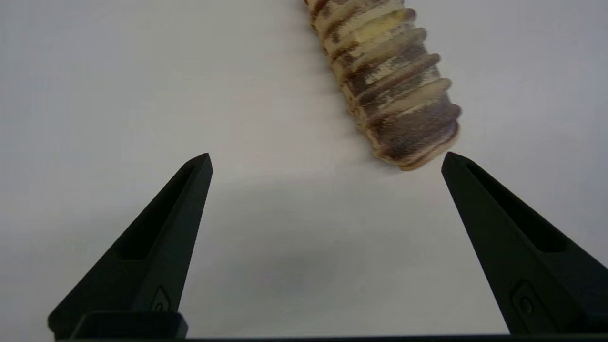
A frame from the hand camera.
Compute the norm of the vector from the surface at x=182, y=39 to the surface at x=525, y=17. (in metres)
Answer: Around 0.283 metres.
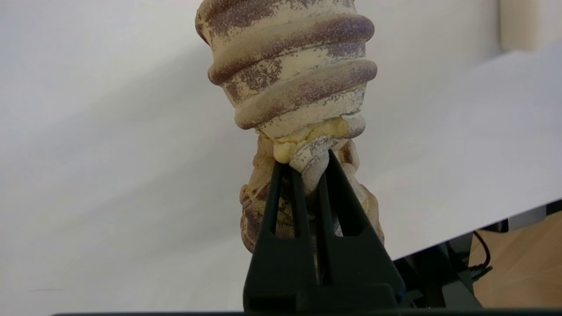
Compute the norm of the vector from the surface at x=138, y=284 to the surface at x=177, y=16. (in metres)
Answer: Around 0.239 metres.
